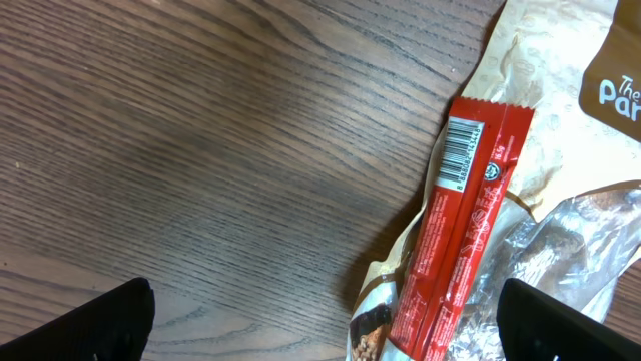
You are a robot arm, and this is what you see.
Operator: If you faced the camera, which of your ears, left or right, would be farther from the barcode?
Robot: right
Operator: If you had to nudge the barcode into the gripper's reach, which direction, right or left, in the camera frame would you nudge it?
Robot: left
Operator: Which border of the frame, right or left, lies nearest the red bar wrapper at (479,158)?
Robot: right
